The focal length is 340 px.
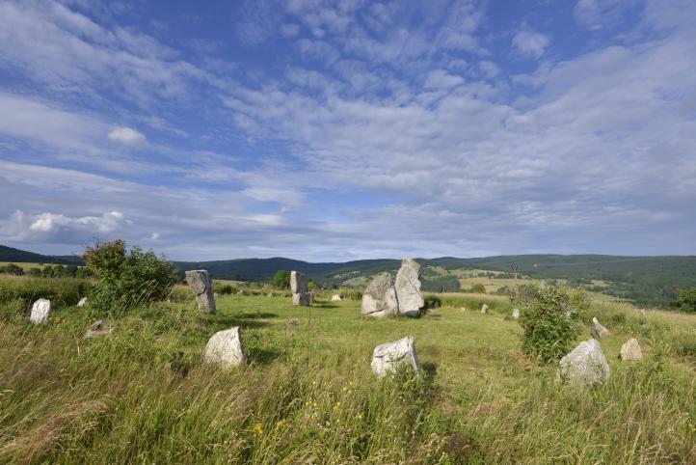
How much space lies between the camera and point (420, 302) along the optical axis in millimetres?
21000

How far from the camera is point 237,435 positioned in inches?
119

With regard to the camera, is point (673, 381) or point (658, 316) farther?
point (658, 316)

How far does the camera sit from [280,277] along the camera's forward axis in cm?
3788

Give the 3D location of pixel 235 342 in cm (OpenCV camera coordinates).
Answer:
(-240, 236, 726)

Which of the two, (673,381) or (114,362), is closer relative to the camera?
(114,362)

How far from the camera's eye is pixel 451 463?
3.04 metres

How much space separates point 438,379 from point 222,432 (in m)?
5.91

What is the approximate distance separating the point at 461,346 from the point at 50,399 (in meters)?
10.8

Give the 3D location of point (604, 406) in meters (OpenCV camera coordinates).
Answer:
(3.76, 2.54, 4.96)

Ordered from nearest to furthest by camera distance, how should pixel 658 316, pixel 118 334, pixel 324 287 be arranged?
pixel 118 334 → pixel 658 316 → pixel 324 287

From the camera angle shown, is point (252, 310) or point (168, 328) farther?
point (252, 310)

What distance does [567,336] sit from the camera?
9750 millimetres

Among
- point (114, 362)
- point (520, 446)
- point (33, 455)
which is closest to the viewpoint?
point (33, 455)

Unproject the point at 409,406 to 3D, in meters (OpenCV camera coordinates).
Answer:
(0.72, 2.06, 4.02)

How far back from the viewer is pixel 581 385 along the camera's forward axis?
5.56 m

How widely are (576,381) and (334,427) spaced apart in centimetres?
485

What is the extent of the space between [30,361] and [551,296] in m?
12.0

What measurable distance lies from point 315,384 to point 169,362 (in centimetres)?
208

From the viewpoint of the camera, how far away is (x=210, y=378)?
3.91 meters

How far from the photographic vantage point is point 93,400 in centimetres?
301

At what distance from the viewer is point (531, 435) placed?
3.69 meters

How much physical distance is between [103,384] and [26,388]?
0.63 m
